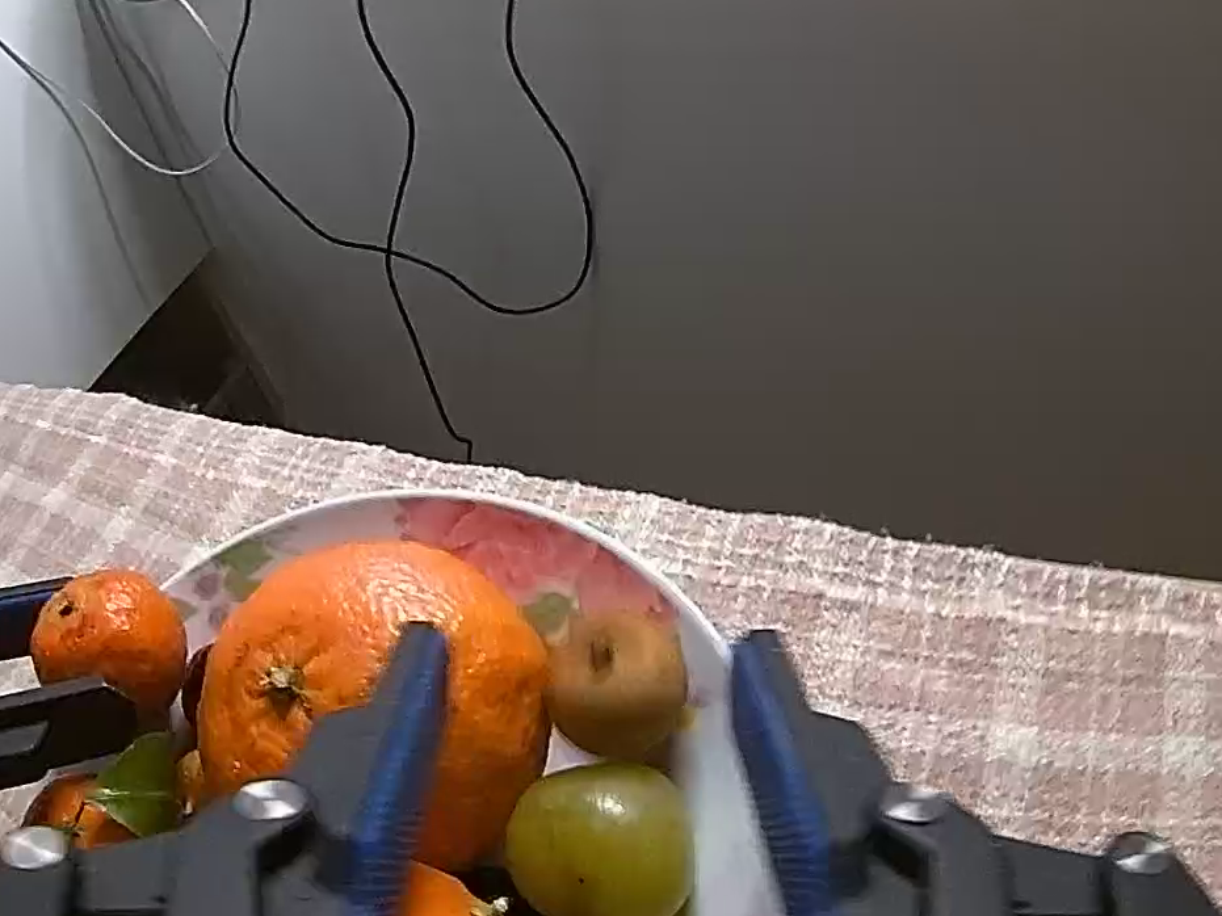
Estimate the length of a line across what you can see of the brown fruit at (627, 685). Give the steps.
Real span ~ 2.5 cm
Opposite edges: (550, 681), (689, 689)
Span in pixels = sqrt((689 - 550)**2 + (689 - 681)**2) = 139 px
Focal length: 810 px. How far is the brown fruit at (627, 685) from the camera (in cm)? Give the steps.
Distance = focal length * real span / span in pixels = 810 * 2.5 / 139 = 14.6 cm
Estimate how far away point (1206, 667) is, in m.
0.152
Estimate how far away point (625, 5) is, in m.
0.393
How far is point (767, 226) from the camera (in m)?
0.472
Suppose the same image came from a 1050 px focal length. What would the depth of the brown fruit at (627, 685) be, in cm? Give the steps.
Distance = focal length * real span / span in pixels = 1050 * 2.5 / 139 = 18.9 cm
